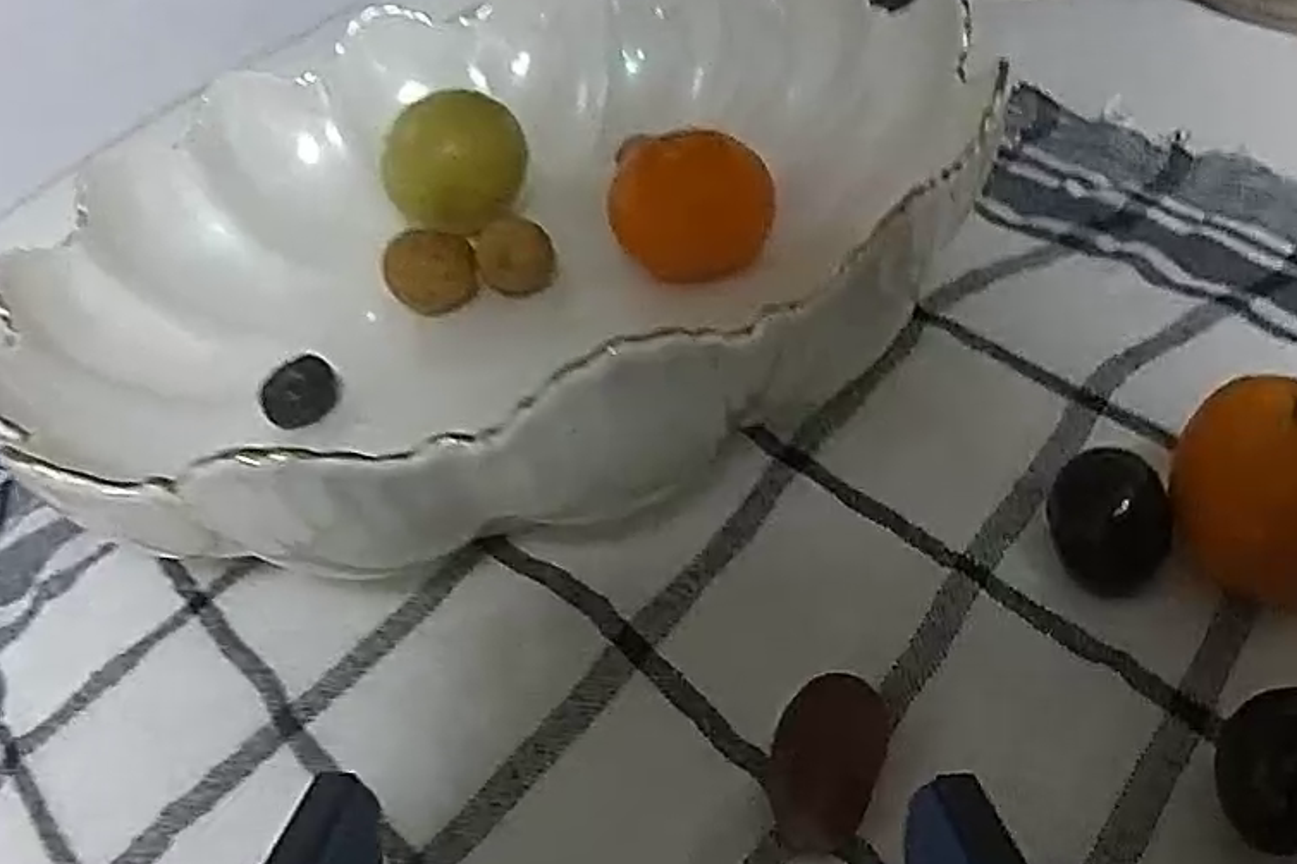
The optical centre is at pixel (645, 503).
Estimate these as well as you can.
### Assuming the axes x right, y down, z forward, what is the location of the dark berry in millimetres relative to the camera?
-92, -35, 273

